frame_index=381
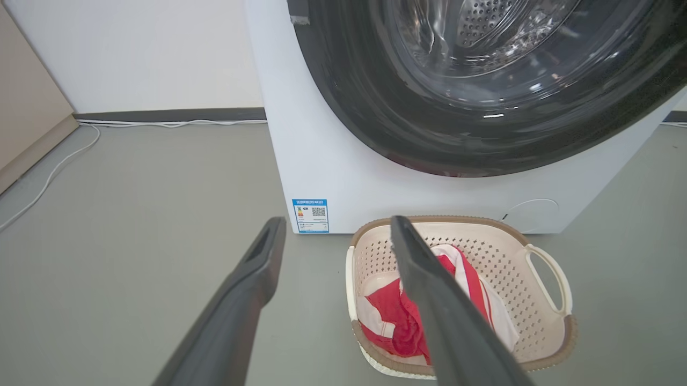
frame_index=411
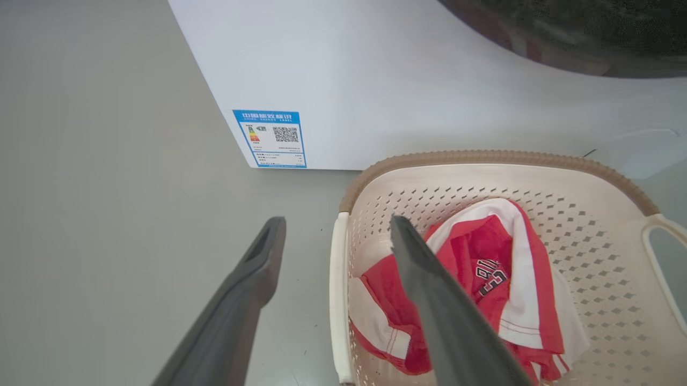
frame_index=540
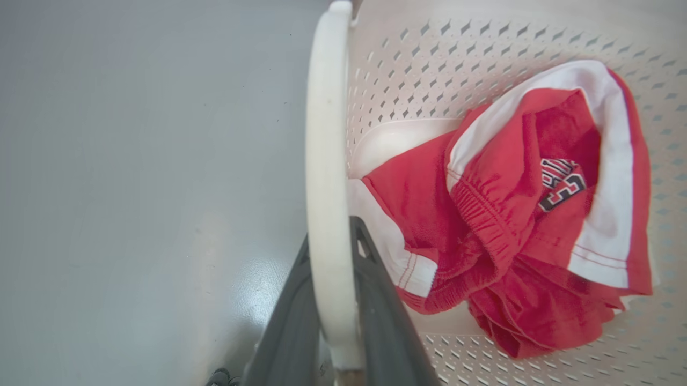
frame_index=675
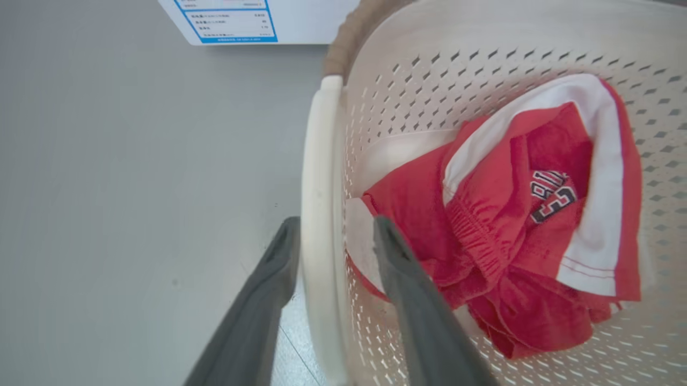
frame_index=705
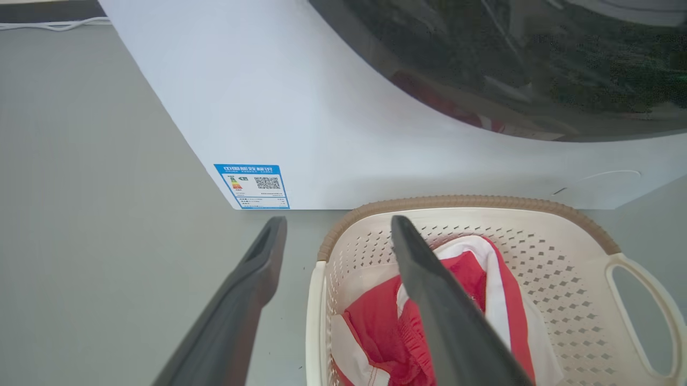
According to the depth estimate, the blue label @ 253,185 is 30.9 centimeters from the camera.
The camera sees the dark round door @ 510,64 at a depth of 14.7 centimeters.
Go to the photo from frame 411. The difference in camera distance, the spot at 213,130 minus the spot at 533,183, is 14.6 centimeters.
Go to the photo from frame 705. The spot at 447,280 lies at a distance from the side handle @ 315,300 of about 14.8 centimeters.
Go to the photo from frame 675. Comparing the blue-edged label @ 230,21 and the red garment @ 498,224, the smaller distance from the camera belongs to the red garment.
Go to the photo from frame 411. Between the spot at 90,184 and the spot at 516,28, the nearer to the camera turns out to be the spot at 516,28.
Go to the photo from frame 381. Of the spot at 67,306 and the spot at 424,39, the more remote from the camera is the spot at 67,306.
